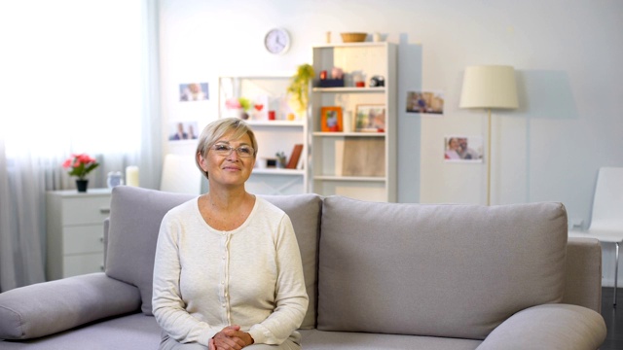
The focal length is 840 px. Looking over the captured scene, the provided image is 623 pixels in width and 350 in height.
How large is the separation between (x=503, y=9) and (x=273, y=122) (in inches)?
77.8

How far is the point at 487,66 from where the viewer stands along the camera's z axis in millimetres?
6055

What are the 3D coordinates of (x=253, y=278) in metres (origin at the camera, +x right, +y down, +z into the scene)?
(-0.18, 0.32, 2.63)

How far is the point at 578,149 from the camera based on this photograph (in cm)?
622

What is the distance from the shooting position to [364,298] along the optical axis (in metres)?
2.96

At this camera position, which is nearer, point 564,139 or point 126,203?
point 126,203

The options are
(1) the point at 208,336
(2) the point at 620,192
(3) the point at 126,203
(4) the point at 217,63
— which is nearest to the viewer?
(1) the point at 208,336

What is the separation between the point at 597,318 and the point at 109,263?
184 centimetres

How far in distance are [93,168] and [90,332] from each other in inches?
132

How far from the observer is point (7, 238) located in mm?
5824

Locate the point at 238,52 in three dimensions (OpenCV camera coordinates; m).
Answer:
(-0.61, -1.03, 7.07)

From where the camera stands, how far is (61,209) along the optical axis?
19.7ft

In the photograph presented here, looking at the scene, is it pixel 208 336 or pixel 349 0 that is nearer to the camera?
pixel 208 336

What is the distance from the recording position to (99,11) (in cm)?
668

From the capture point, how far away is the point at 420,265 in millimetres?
2924

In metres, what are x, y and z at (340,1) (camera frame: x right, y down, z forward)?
(0.23, -1.39, 6.73)

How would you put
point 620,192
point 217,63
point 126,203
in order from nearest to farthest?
point 126,203 → point 620,192 → point 217,63

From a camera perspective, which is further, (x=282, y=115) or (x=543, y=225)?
(x=282, y=115)

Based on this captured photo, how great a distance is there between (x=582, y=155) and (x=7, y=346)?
4586 millimetres

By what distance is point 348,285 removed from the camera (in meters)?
2.99

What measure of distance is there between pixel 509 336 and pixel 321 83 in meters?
4.36

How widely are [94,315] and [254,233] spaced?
83cm

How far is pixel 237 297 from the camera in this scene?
8.65 ft
